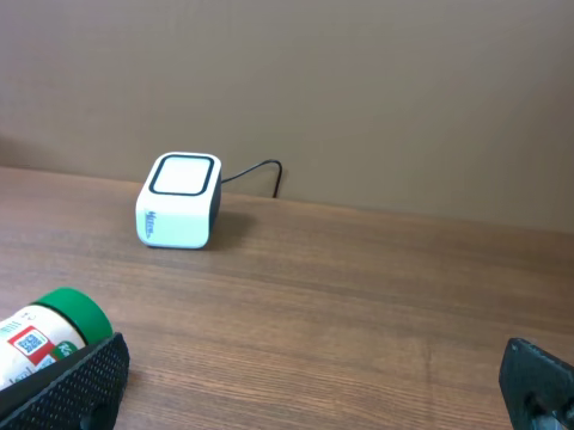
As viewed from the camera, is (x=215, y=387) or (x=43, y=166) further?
(x=43, y=166)

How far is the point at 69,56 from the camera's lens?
2.014 ft

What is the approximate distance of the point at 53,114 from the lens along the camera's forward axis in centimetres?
66.4

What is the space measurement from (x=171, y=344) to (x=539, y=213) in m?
0.558

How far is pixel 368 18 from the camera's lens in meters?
0.506

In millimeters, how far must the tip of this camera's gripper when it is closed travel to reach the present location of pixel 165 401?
249

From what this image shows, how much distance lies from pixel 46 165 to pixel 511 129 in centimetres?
76.8

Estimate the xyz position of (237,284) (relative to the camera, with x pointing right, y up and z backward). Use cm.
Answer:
(-5.4, -7.7, -43.2)

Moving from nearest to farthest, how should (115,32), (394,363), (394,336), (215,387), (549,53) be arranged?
(215,387) → (394,363) → (394,336) → (549,53) → (115,32)

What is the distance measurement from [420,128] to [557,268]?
0.266m

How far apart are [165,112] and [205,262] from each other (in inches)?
11.06

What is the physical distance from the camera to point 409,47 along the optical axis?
51.2 cm

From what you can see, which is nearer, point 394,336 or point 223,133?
point 394,336

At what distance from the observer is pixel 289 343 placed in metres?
0.355

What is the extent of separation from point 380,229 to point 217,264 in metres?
0.243

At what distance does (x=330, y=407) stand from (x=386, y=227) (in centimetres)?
32.7

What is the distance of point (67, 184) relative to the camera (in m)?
0.663

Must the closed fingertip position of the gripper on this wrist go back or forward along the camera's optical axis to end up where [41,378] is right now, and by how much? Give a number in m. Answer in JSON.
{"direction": "back", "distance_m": 0.022}

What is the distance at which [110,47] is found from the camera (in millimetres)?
594

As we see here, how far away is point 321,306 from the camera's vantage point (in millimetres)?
404

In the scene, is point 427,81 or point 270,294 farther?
point 427,81

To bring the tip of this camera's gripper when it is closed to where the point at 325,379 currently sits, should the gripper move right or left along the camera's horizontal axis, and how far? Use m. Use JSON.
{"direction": "right", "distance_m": 0.026}

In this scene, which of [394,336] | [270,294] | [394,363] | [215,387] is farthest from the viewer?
[270,294]

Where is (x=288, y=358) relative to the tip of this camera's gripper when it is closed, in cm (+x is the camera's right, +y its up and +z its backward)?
(-0.4, -9.1, -24.4)

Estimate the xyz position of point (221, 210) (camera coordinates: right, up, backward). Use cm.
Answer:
(-9.8, 0.6, -59.9)

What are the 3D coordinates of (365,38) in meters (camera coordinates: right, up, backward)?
(0.107, 0.240, -0.518)

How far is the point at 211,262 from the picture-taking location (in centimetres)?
47.2
